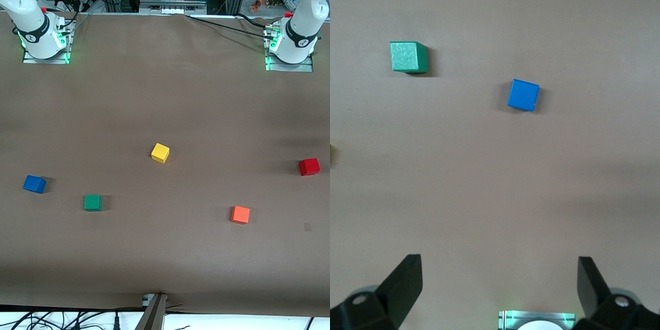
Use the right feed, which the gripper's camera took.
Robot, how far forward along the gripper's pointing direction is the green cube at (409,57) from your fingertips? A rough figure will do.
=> Roughly 34 centimetres.
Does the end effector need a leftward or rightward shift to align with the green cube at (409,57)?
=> From what I can see, left.
